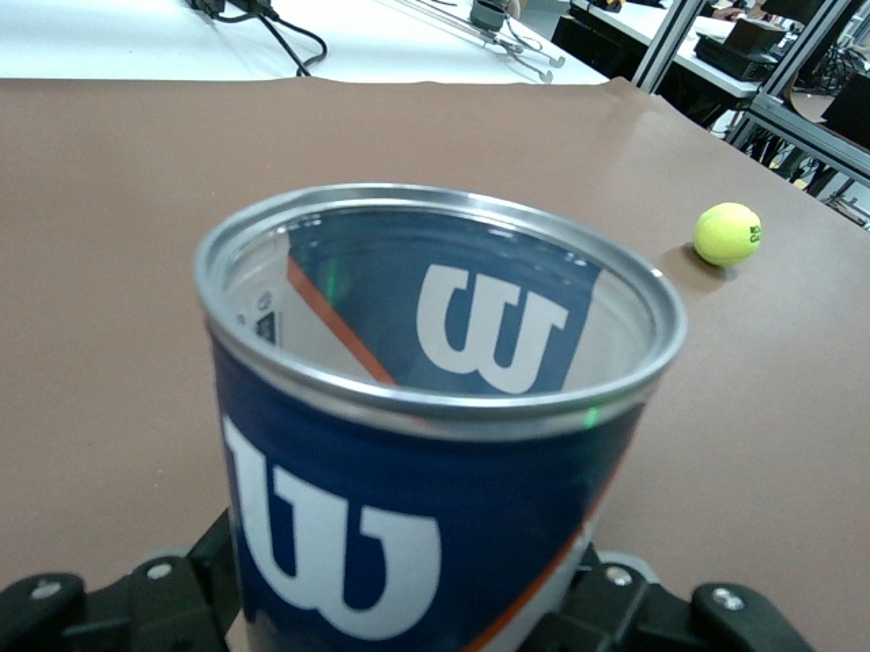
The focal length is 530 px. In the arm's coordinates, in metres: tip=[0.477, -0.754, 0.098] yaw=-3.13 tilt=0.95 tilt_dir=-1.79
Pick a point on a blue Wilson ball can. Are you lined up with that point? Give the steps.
Blue Wilson ball can: pixel (442, 359)
Where the gripper would land if it went straight down: (349, 635)
Gap right in the image ≈ -0.003 m
Gap up in the image ≈ 0.029 m
Image right, in the arm's axes = (cos(yaw), sin(yaw)) = (cos(-3.13), sin(-3.13)) = (-1.000, -0.012)
Image up, in the arm's axes = (-sin(yaw), cos(yaw)) = (0.012, -1.000)
Move = gap right × image right + gap up × image up = -0.003 × (-1.000, -0.012) + 0.029 × (0.012, -1.000) = (0.003, -0.029) m
Target = tip + move = (0.477, -0.754) + (0.003, -0.029) = (0.480, -0.783) m
Length of the move = √(0.003² + (-0.029)²) = 0.029 m
Lined up (within 0.02 m)? 0.029 ≥ 0.02, so no
